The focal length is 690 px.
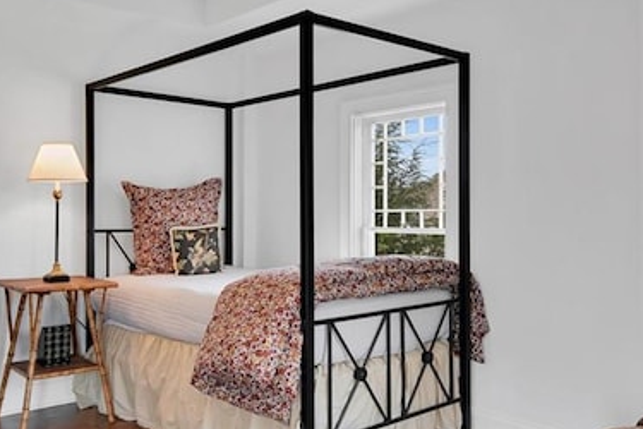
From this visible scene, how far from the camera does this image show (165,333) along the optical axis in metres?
3.52

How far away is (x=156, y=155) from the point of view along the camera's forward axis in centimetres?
455

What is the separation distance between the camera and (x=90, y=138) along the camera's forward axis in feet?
13.5

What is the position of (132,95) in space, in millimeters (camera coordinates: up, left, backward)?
(720, 1138, -4159)

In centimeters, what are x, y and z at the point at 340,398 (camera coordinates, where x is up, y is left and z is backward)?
(-78, -8, -295)

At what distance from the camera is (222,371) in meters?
2.86

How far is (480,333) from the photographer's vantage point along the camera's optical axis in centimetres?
347

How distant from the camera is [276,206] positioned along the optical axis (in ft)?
15.8

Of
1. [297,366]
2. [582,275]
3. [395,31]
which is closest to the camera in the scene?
[297,366]

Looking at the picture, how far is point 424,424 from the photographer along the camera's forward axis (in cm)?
333

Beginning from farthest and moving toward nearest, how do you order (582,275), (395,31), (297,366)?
1. (395,31)
2. (582,275)
3. (297,366)

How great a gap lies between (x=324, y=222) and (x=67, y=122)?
1679 mm

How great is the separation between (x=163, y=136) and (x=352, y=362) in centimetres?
231

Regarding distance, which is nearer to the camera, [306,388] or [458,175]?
[306,388]

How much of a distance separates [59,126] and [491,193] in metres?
2.53

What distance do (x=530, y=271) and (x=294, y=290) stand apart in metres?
1.27

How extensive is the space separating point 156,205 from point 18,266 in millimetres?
864

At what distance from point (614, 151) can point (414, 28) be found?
1.38 m

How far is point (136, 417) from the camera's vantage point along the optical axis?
12.4 feet

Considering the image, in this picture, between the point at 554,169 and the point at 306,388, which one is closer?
the point at 306,388

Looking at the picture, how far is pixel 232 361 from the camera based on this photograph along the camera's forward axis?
2.80 metres

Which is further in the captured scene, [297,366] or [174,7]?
[174,7]

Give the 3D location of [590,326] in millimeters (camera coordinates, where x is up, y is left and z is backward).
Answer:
(-502, -1207, -3129)
